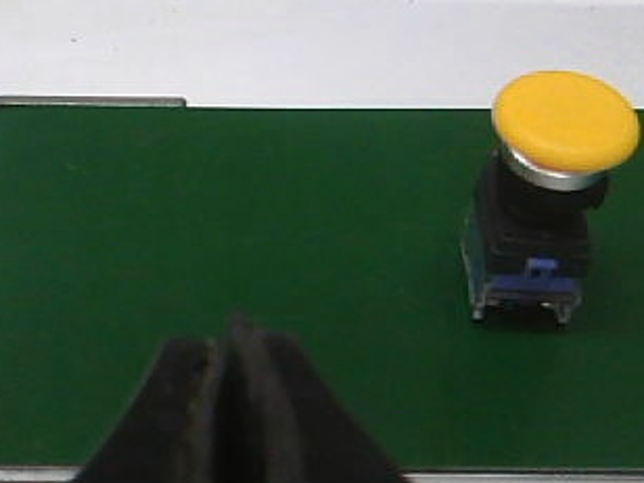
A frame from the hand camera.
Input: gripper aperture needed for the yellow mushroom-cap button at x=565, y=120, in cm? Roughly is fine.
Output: 4
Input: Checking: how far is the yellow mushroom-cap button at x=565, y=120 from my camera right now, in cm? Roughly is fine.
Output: 27
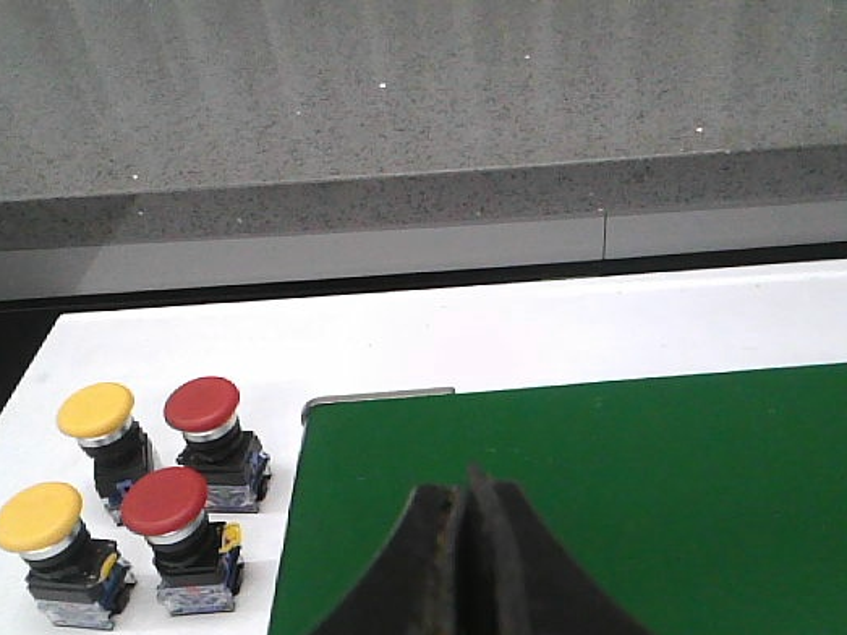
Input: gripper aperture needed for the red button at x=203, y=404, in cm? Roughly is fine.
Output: 4
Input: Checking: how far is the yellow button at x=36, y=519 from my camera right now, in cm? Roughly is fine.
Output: 36
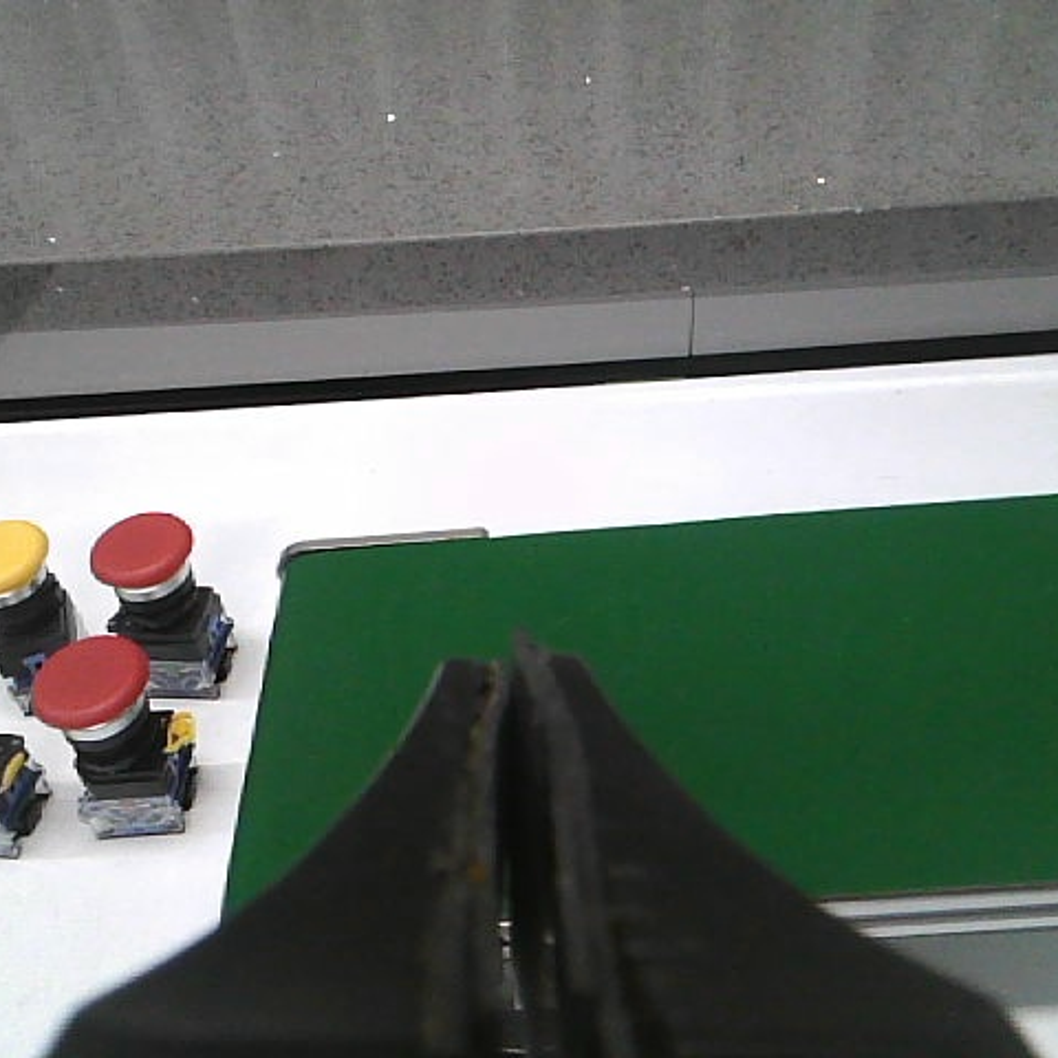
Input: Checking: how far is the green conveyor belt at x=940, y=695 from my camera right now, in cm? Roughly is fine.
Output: 34
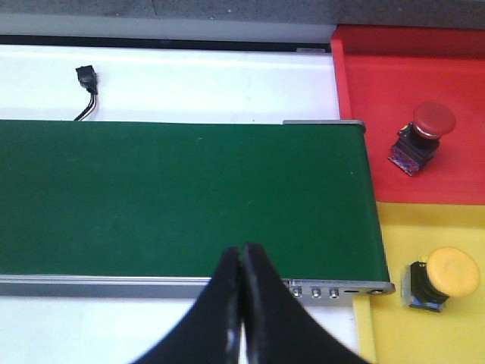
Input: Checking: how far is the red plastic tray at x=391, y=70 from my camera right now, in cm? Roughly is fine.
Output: 49
